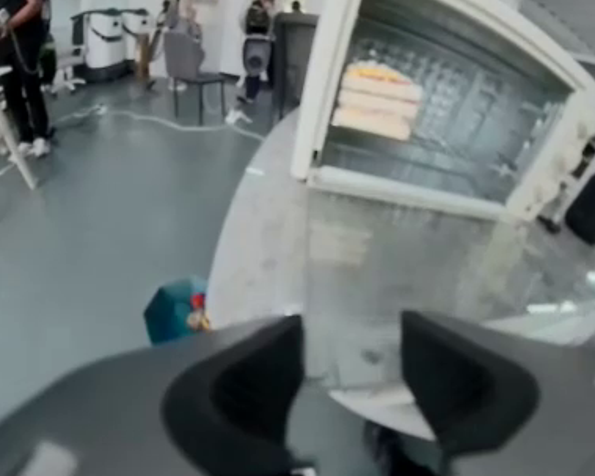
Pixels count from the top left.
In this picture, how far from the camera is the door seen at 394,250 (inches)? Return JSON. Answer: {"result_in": 9.2}
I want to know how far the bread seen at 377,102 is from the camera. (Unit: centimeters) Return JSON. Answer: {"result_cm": 21.7}
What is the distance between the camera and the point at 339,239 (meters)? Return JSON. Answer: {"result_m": 0.236}
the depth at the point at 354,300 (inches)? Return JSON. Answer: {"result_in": 7.4}
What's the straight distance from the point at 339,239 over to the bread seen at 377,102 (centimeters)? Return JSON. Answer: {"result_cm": 15.4}
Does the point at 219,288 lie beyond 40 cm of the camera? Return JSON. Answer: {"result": false}
